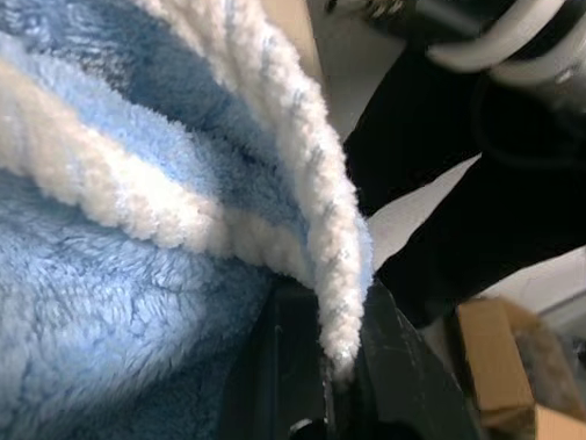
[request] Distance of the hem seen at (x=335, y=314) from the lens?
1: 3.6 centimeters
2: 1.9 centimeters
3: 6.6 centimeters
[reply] 3
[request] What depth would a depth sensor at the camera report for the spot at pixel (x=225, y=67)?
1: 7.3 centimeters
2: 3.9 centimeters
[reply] 1
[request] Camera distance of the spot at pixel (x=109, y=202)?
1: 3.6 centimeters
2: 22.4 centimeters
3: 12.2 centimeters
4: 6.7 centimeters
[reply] 4
